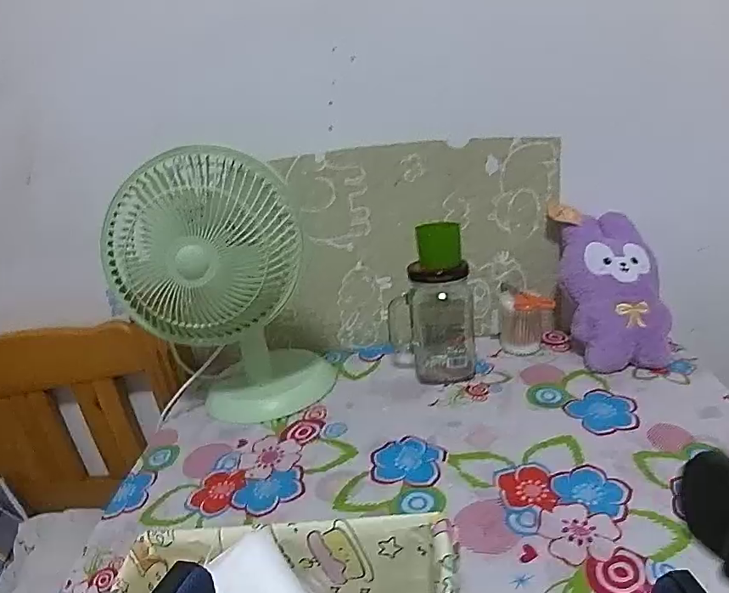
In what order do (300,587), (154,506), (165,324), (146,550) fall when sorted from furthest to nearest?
(165,324) → (154,506) → (146,550) → (300,587)

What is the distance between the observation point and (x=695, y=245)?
2.255ft

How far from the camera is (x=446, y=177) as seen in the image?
69.7 cm

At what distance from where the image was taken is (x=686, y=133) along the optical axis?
2.098ft

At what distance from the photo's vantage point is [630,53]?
61.5 centimetres

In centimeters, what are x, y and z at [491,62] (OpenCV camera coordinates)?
(15.7, -32.3, 64.2)

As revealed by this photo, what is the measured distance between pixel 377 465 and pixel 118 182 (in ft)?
1.84

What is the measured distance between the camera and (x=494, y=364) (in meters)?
0.66

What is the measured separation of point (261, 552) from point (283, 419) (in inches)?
14.18

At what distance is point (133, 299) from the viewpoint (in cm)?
53.3

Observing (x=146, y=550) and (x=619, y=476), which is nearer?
(x=146, y=550)

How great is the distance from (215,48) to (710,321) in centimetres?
85.4

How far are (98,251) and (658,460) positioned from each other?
801mm

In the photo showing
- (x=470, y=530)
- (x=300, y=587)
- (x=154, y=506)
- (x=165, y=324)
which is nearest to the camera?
(x=300, y=587)

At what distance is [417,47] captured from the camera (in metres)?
0.64

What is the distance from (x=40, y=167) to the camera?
27.82 inches

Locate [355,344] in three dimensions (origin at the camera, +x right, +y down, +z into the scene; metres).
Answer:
(-0.014, 0.071, 0.774)

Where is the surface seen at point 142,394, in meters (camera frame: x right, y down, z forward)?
(-0.374, 0.145, 0.807)

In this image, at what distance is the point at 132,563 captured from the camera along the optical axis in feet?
0.87

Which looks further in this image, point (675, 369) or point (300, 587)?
point (675, 369)

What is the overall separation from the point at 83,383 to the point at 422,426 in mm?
588

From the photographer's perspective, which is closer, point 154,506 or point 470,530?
point 470,530

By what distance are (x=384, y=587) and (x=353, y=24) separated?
2.141 ft
